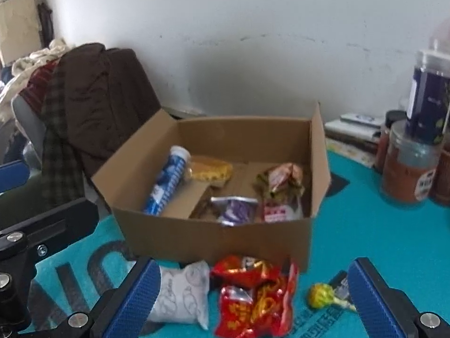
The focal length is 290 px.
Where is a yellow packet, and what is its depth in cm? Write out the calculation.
Location: (210, 169)
Edge pixels: (188, 165), (231, 177)
Apparent size = √((231 - 188)² + (177 - 165)²) = 45 px
Real size ≈ 6.9 cm
Depth = focal length × real size / apparent size = 290 × 6.9 / 45 = 44.5 cm
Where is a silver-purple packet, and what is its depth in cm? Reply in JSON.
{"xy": [235, 210], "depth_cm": 33.9}
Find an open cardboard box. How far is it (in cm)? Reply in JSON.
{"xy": [213, 240], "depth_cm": 29.4}
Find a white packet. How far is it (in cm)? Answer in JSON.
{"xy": [180, 294], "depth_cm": 26.0}
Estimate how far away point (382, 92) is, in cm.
53.2
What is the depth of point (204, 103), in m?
0.950
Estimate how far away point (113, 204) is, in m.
0.309
